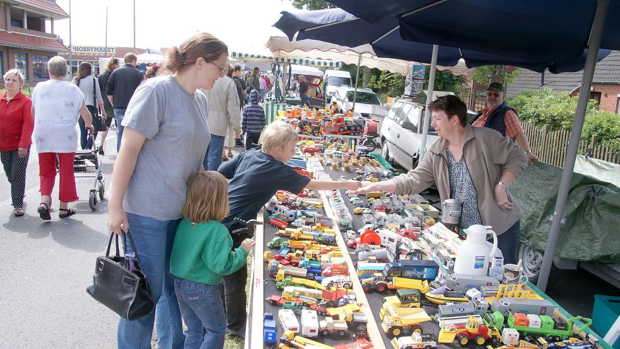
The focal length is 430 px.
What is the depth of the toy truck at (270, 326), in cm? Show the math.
Opposite edges: (269, 313), (270, 344)
Actual size: about 14.0 cm
Size in pixels = sqrt((270 - 269)^2 + (344 - 313)^2) = 31 px
Depth = focal length * actual size / size in pixels = 430 * 14.0 / 31 = 194.2 cm
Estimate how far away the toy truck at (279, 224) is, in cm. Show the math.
Opposite edges: (268, 220), (287, 226)
Actual size: about 15.3 cm
Size in pixels = sqrt((287 - 268)^2 + (226 - 220)^2) = 20 px
Depth = focal length * actual size / size in pixels = 430 * 15.3 / 20 = 328.9 cm
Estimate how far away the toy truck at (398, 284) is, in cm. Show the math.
Opposite edges: (360, 281), (428, 287)
Actual size: about 36.9 cm
Size in pixels = sqrt((428 - 360)^2 + (287 - 281)^2) = 68 px
Depth = focal length * actual size / size in pixels = 430 * 36.9 / 68 = 233.3 cm
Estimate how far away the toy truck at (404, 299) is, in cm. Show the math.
Opposite edges: (383, 298), (421, 299)
Actual size: about 18.9 cm
Size in pixels = sqrt((421 - 383)^2 + (299 - 298)^2) = 38 px
Depth = focal length * actual size / size in pixels = 430 * 18.9 / 38 = 213.9 cm
